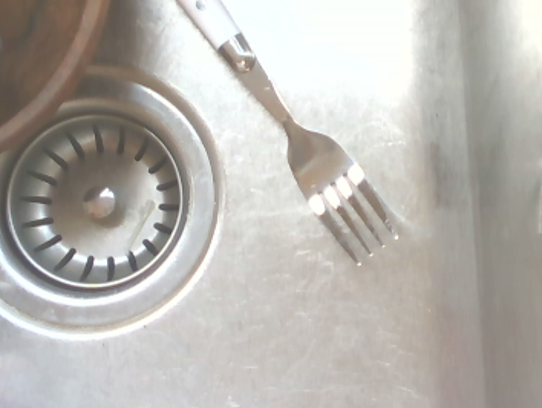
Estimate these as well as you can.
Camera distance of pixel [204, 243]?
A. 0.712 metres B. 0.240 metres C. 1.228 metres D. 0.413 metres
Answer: D.
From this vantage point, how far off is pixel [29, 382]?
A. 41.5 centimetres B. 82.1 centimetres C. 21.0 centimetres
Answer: A.
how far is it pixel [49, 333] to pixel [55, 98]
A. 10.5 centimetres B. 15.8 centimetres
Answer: A.
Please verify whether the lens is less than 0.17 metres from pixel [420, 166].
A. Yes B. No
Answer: B.
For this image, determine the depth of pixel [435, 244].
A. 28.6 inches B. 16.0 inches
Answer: B.
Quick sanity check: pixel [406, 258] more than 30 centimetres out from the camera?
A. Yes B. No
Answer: A.
